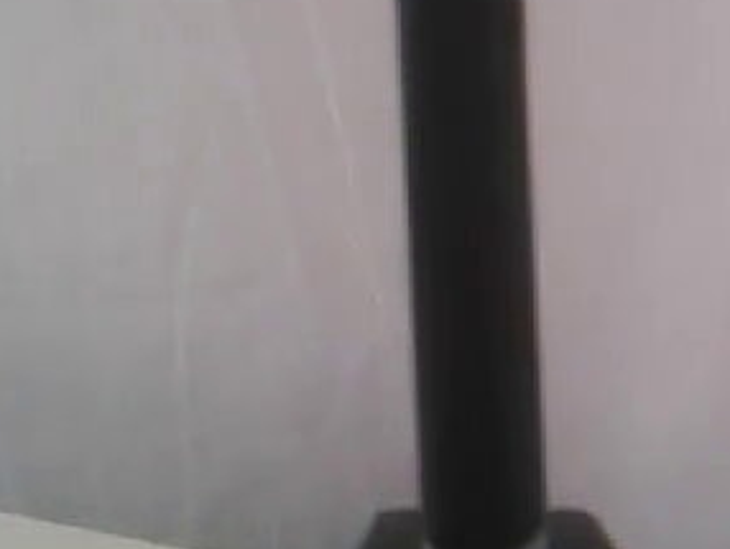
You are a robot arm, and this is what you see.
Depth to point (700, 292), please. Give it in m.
0.477 m
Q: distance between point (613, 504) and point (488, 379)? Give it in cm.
46.8 cm
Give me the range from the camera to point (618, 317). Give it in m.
0.506 m
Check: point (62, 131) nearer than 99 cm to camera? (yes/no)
Yes
